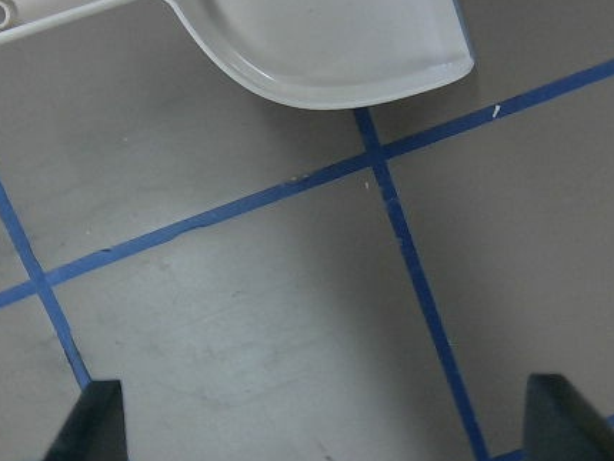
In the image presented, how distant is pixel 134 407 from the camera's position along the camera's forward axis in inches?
18.12

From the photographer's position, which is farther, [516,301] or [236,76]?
[516,301]

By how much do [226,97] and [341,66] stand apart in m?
0.08

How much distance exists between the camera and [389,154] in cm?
43.8

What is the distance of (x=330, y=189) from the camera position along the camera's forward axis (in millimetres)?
440

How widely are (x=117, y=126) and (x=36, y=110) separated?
52 millimetres

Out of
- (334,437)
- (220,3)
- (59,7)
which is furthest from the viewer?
(334,437)

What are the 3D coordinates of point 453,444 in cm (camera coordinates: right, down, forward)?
(10.3, 15.2, 48.1)

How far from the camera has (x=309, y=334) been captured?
0.46 meters

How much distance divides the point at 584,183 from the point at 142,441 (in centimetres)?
34.9

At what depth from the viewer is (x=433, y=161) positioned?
1.447ft

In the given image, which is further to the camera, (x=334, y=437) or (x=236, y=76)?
(x=334, y=437)

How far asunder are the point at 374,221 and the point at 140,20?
0.20 m

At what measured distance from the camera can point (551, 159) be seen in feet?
1.46

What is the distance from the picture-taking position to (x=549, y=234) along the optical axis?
1.495ft

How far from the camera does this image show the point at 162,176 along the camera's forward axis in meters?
0.43

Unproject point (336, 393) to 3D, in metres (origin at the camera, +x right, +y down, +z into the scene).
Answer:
(0.020, 0.113, 0.468)

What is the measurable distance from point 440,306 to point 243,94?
194 millimetres

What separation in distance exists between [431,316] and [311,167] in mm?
131

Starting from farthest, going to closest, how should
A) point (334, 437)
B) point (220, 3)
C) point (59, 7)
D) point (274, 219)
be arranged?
point (334, 437), point (274, 219), point (220, 3), point (59, 7)

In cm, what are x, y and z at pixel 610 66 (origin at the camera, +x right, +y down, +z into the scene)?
(19.5, -10.6, 43.6)

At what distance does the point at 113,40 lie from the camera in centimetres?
41.3

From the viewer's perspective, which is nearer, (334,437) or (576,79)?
(576,79)
